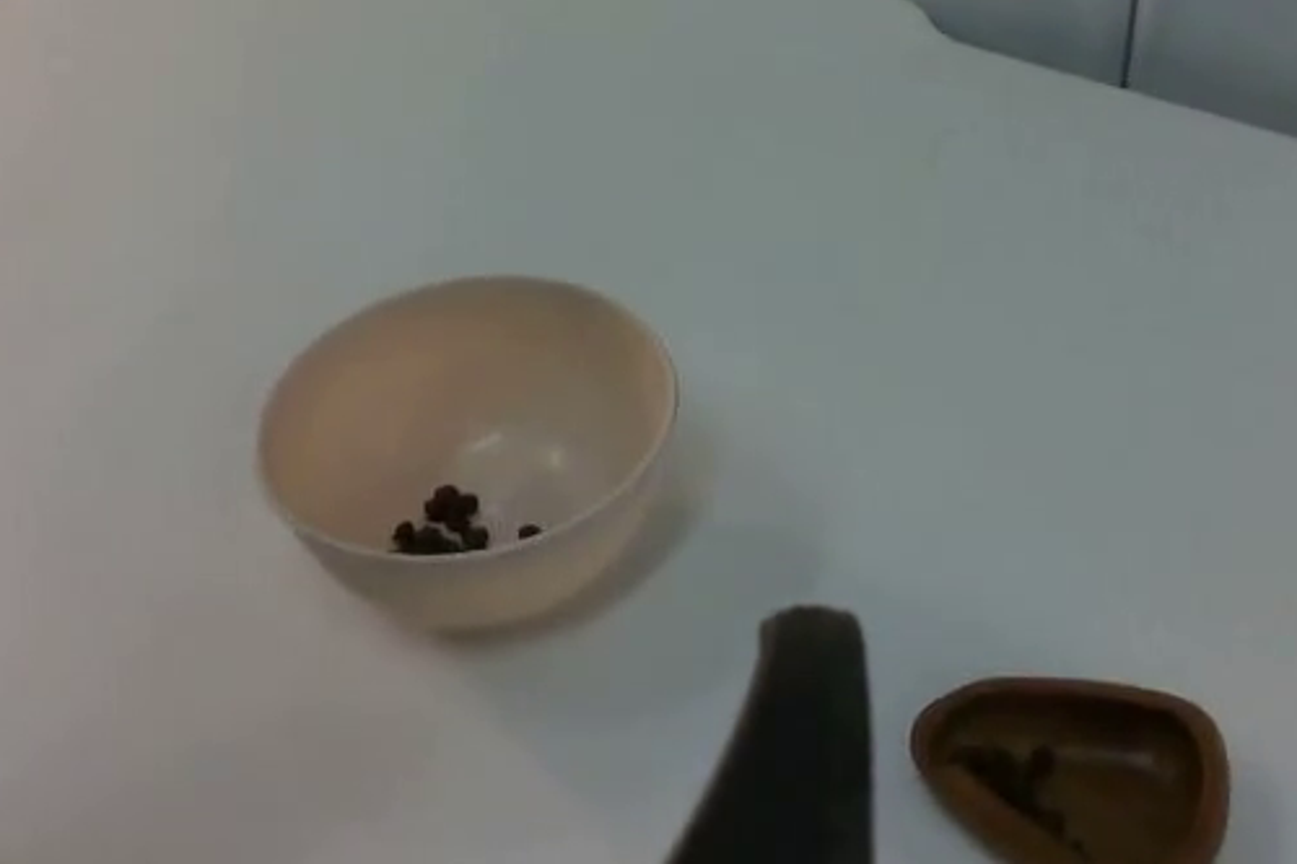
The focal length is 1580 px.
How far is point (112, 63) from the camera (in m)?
0.885
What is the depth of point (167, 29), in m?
0.913
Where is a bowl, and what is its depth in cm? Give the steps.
Position in the image: (486, 382)
Opposite edges: (342, 577), (615, 304)
Size in pixels = √((615 − 342)² + (577 − 304)²) = 386 px
True size ≈ 14.1 cm
Distance from the camera = focal length × true size ÷ size in pixels = 1580 × 14.1 ÷ 386 = 57.7 cm
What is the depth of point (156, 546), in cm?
59.2
